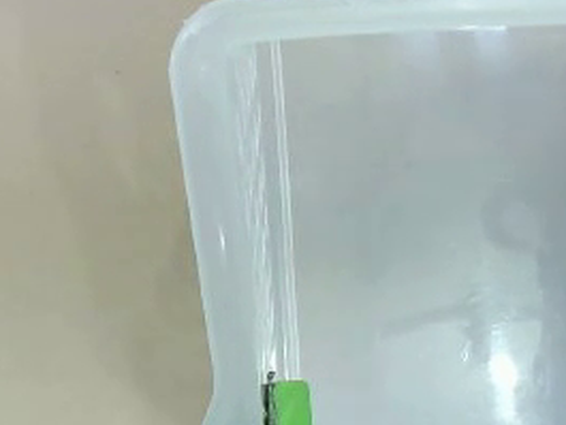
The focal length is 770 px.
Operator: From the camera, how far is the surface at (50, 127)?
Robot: Approximately 0.200m
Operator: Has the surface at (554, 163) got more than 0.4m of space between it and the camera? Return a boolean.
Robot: False
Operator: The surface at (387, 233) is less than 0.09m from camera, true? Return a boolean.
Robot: False
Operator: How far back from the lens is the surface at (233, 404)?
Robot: Approximately 0.121m
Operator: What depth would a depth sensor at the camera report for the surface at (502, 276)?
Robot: Approximately 0.212m
